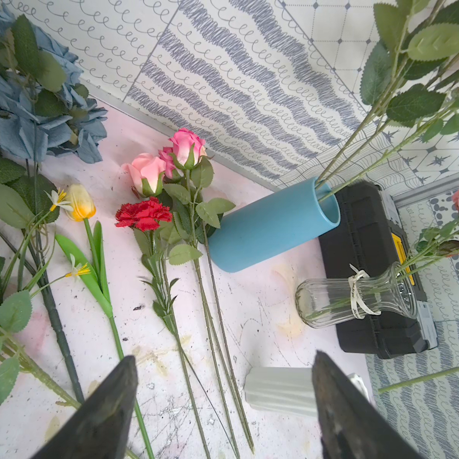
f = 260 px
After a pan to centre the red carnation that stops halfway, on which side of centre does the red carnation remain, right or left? left
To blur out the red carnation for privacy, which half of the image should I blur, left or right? left
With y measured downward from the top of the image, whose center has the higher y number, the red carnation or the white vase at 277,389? the white vase
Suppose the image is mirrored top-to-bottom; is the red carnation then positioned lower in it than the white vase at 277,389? yes
